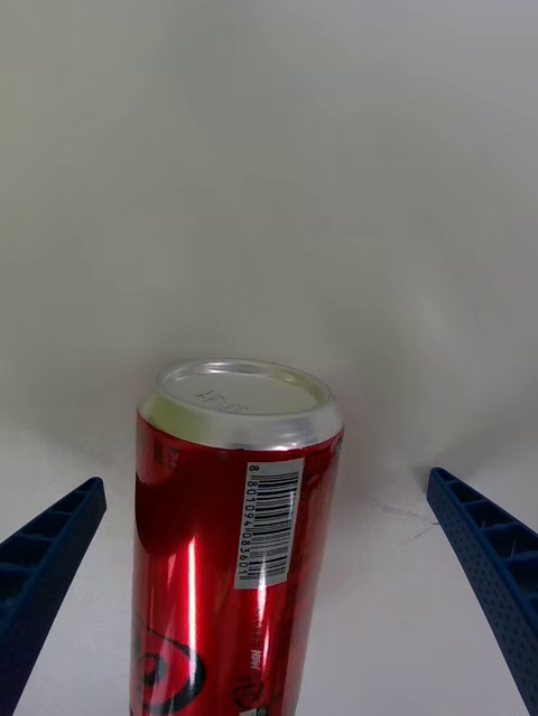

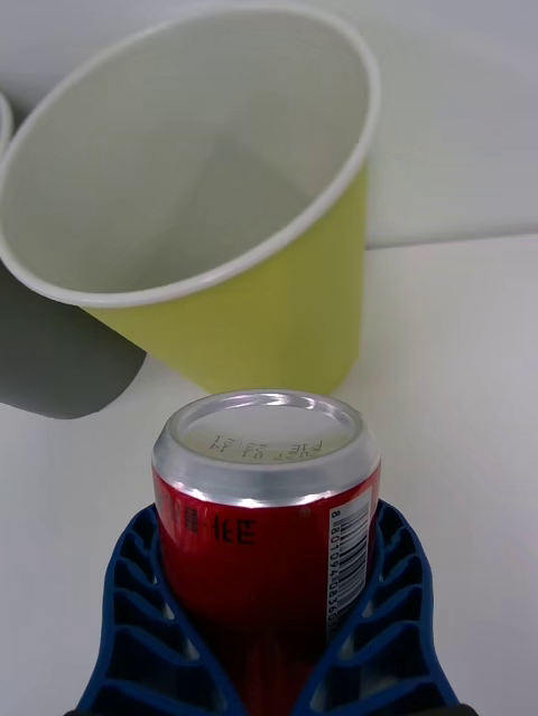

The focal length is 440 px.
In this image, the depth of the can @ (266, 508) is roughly 9.0 centimeters.
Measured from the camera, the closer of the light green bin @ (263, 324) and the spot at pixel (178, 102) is the light green bin @ (263, 324).
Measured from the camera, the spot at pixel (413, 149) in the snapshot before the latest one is 11.5 centimeters away.
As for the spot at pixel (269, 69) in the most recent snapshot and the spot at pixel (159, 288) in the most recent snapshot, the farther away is the spot at pixel (269, 69) in the most recent snapshot.
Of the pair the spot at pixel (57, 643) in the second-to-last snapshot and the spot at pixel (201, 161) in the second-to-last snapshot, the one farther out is the spot at pixel (57, 643) in the second-to-last snapshot.
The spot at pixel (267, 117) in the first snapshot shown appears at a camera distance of 11.8 centimeters.
